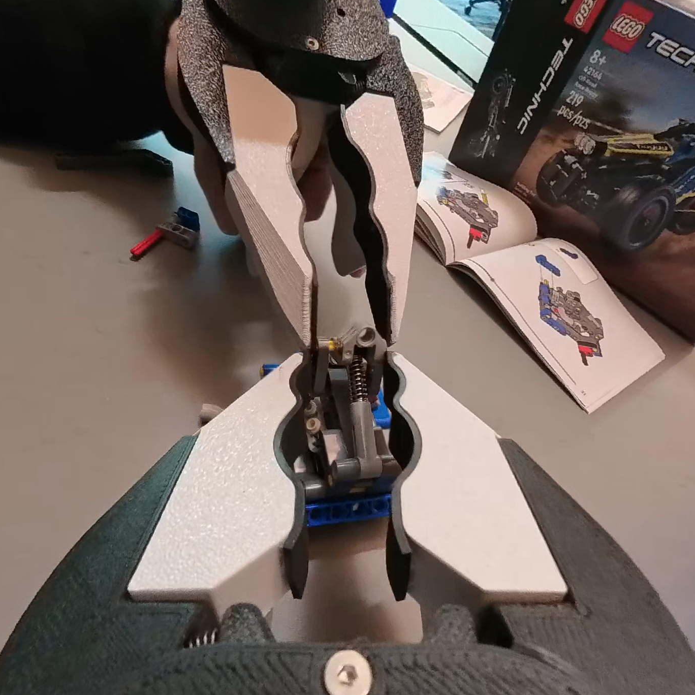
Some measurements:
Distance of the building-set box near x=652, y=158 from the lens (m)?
About 0.285m.
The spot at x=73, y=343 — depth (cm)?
About 18.8cm.
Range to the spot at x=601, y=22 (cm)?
About 28.3cm.
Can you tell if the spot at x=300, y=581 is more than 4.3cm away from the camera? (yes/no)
Yes.
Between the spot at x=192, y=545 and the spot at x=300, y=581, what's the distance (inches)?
About 0.9in.
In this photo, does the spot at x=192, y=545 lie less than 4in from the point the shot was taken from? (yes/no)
Yes.
